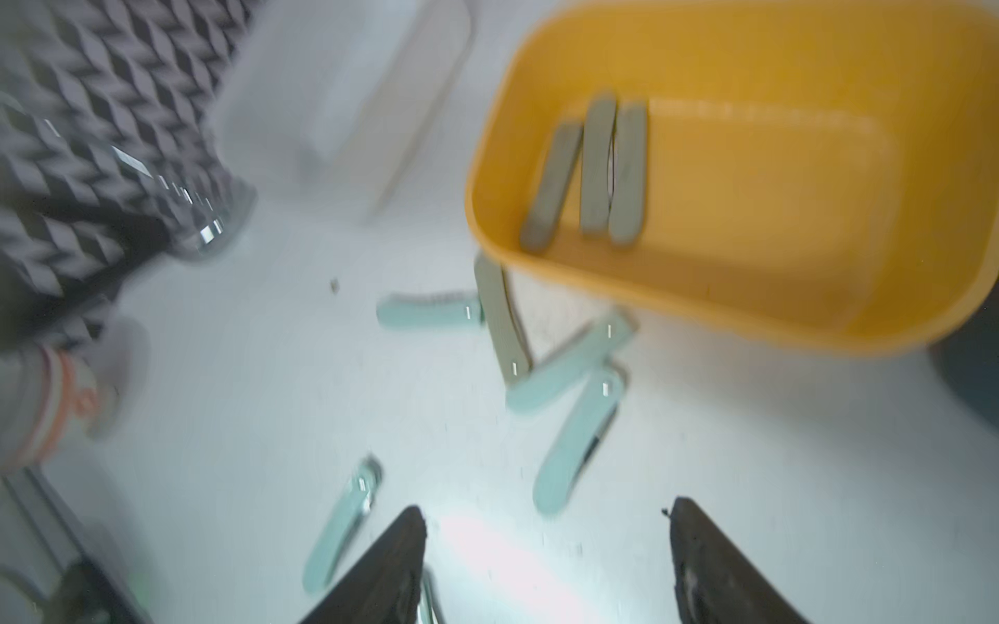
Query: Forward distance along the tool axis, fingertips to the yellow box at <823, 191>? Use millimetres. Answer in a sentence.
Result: Ignoring sideways offset, the yellow box at <823, 191> is ahead of the fingertips along the gripper's pointing direction by 156 millimetres.
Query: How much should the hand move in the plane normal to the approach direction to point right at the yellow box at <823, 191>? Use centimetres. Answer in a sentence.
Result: In the gripper's frame, pointing the fingers straight at the yellow box at <823, 191> calls for a shift of 17.9 centimetres to the right and 5.9 centimetres up.
